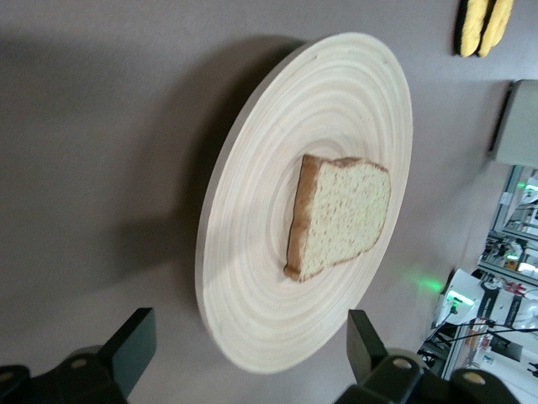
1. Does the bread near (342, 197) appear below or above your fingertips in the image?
Above.
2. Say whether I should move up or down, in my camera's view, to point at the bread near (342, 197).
up
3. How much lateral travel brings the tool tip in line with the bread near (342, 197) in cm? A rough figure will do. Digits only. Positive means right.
+8
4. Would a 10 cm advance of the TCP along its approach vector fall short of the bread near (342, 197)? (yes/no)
Yes.
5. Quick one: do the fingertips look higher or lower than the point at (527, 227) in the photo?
Lower.
